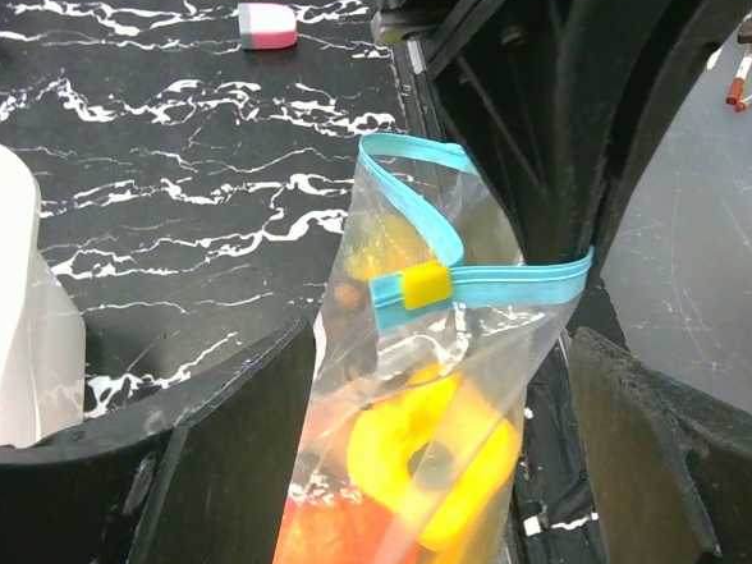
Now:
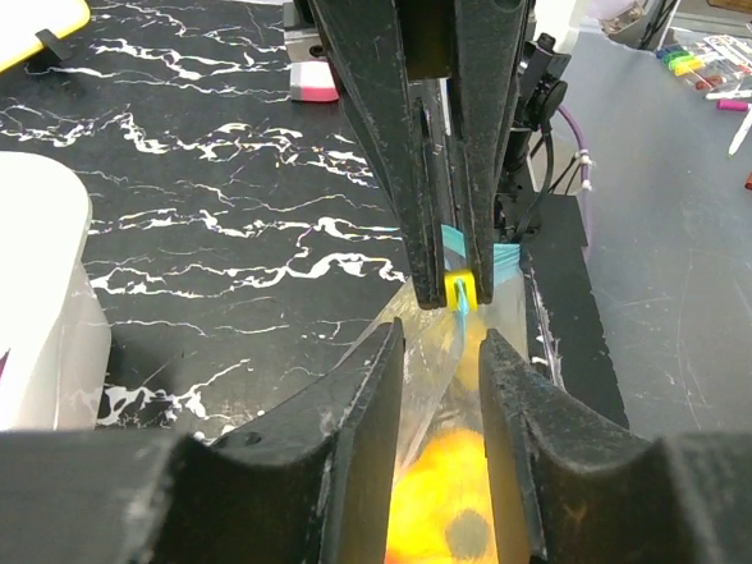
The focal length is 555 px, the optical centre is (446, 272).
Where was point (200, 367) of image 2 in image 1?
[185, 346]
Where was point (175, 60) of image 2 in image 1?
[108, 15]
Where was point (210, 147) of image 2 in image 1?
[161, 109]
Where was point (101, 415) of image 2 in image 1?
[87, 407]
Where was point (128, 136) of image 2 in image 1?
[68, 104]
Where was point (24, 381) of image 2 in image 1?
out of view
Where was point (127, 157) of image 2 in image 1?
[71, 129]
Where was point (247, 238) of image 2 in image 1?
[216, 204]
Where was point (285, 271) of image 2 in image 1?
[262, 236]
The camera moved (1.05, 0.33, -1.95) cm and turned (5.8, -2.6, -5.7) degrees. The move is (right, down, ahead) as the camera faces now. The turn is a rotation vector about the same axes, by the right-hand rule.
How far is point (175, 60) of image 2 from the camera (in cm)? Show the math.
Same point in image 1: (108, 15)
Lens distortion: small
Without the rotation = (108, 15) rotated by (-5.8, 2.6, 5.7) degrees = (177, 57)
Disparity in y = 57 − 60 = -3 px, too small to triangulate
Estimated depth ≈ 57.5 cm
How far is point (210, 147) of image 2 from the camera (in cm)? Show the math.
Same point in image 1: (161, 109)
Lens distortion: small
Without the rotation = (161, 109) rotated by (-5.8, 2.6, 5.7) degrees = (213, 146)
Disparity in x = 213 − 210 = 3 px, too small to triangulate
Estimated depth ≈ 51.6 cm
